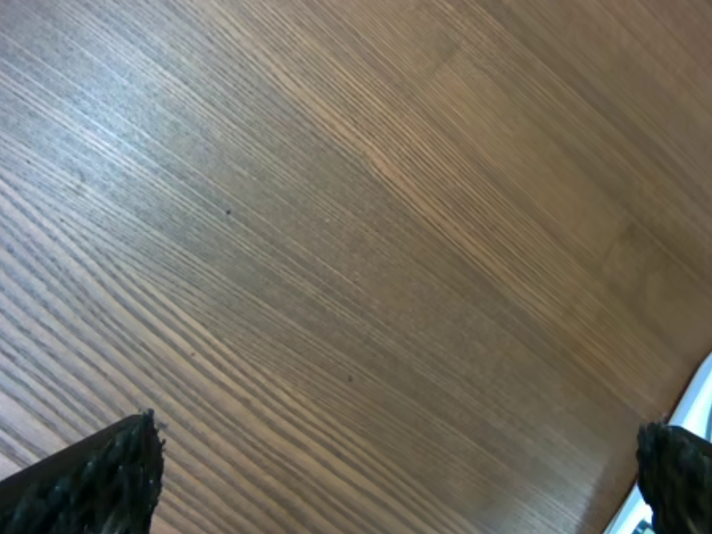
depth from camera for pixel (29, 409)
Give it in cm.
The camera is 25.4 centimetres from pixel (29, 409).
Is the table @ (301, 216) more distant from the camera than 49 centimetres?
no
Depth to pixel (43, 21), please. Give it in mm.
266 millimetres from the camera.
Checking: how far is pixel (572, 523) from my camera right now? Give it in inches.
Roughly 12.2 inches from the viewpoint.
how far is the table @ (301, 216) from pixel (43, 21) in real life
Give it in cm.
Looks like 15.4 centimetres.
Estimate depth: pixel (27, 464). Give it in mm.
It's about 252 millimetres away.
